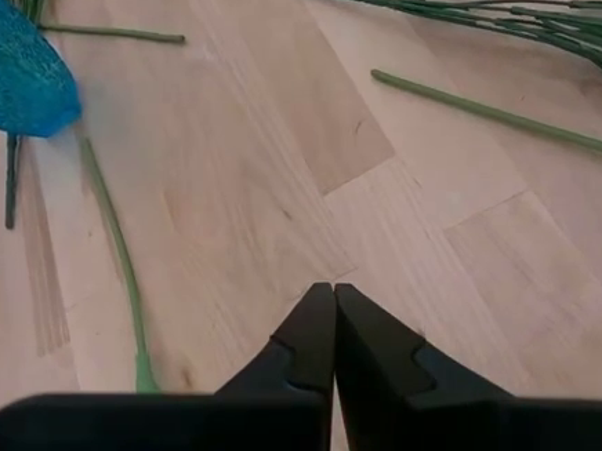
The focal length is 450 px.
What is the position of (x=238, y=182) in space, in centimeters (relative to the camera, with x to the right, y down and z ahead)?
(-3.9, -2.6, 27.5)

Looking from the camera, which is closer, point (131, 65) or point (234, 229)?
point (234, 229)

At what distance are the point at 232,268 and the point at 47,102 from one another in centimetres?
18.7

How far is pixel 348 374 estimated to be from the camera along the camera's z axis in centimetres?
8.6

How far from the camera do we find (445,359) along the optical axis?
0.226 ft

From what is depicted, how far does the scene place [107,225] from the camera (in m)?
0.299

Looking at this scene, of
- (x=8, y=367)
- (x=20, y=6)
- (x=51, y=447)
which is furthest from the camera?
(x=20, y=6)

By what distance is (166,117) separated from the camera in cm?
31.0

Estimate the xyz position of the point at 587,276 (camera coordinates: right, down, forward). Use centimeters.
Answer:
(12.9, 2.3, 20.2)

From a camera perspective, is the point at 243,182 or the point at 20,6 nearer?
the point at 243,182

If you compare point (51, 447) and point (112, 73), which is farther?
point (112, 73)

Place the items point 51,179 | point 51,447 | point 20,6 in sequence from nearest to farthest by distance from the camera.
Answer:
1. point 51,447
2. point 51,179
3. point 20,6

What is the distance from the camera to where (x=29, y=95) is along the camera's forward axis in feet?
0.977

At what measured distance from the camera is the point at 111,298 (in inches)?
11.08

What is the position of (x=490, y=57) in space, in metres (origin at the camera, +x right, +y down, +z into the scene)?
(0.104, -0.093, 0.246)

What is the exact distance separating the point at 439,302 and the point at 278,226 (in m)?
0.097

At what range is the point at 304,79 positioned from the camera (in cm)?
28.1

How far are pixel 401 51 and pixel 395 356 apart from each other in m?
0.236

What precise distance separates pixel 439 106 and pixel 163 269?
0.188 meters

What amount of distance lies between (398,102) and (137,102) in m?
0.189

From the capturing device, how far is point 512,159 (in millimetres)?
227

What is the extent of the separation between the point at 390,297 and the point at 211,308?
0.333 ft

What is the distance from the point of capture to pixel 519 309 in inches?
8.14
